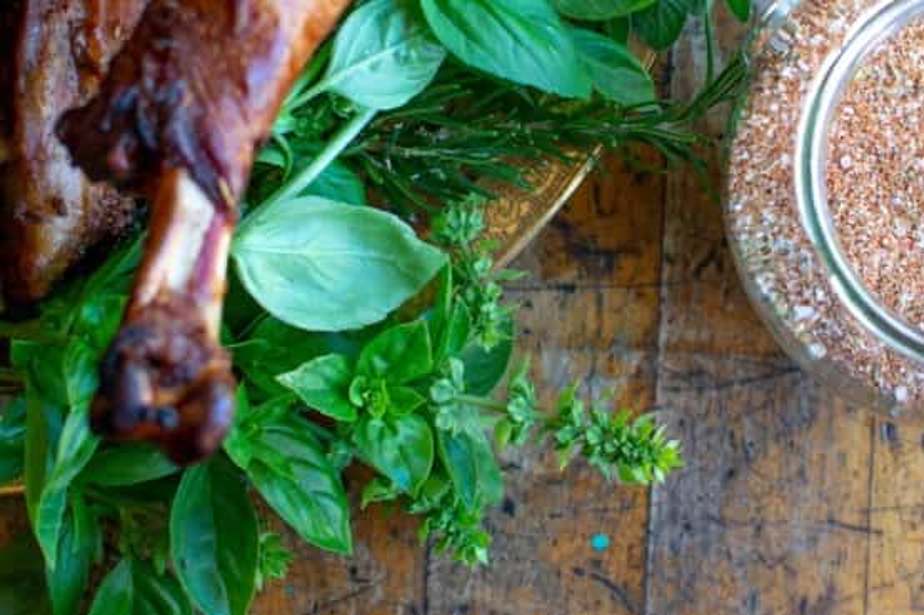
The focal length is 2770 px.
(1) Give me the depth of the basil leaf at [331, 264]. Give it in mm. Tell me briefly.
Solution: Looks like 536 mm.
(2) Give the 3D distance separating the basil leaf at [331, 264] and the glass jar at [808, 225]. Give it in mm. Tell me briefly.
Solution: That's roughly 100 mm.
(3) Judging by depth only, is the spot at [729, 69] nearer to the viewer than the spot at [202, 262]? Reply YES or NO.
Solution: NO.
(4) How much distance separates the camera from the glass jar at [808, 225] in mm? Tell me briefly.
Solution: The camera is 568 mm from the glass jar at [808, 225].
(5) Determine whether the spot at [517, 557] or the spot at [2, 95] is closer to the camera. Tell me briefly.
Solution: The spot at [2, 95] sits closer.
